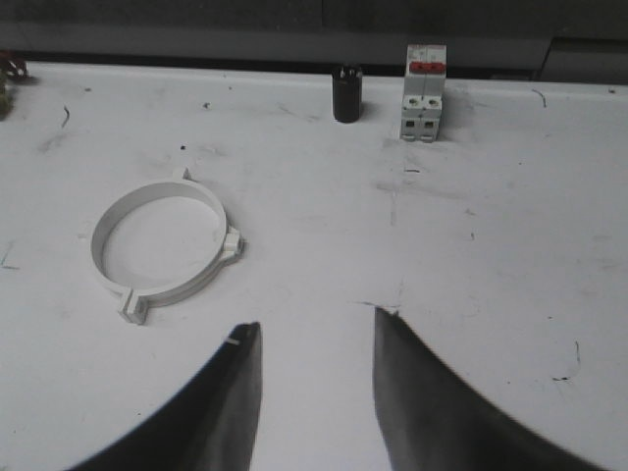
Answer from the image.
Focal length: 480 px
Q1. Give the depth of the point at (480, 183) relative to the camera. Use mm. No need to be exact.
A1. Roughly 451 millimeters.

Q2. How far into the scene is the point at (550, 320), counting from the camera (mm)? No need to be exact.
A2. Roughly 368 millimeters.

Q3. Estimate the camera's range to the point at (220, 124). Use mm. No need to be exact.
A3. Roughly 521 millimeters.

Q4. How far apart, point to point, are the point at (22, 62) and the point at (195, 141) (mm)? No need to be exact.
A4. Roughly 237 millimeters.

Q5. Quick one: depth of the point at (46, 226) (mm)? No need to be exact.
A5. Roughly 455 millimeters.

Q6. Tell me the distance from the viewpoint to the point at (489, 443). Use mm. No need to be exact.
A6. Roughly 65 millimeters.

